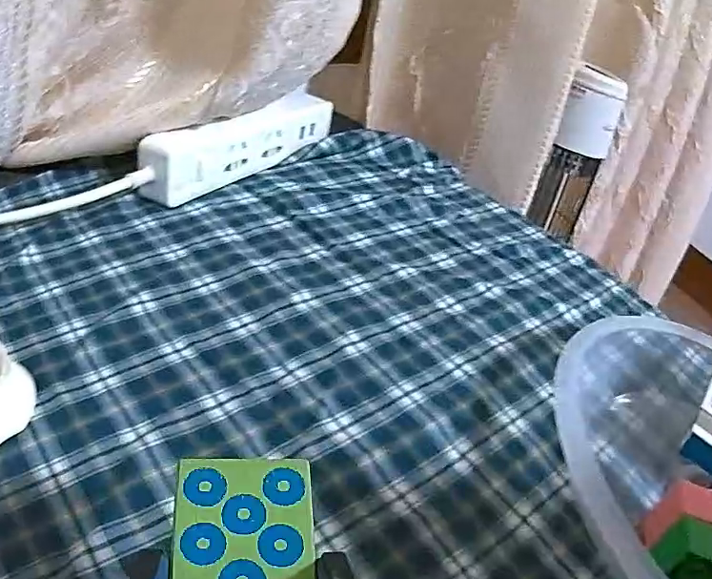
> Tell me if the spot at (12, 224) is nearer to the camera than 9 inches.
no
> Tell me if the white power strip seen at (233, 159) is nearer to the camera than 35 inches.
yes
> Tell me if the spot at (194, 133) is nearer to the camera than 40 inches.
yes
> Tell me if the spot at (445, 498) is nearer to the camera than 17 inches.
yes
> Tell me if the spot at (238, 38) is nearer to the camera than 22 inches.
yes
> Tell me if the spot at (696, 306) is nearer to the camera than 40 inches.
no
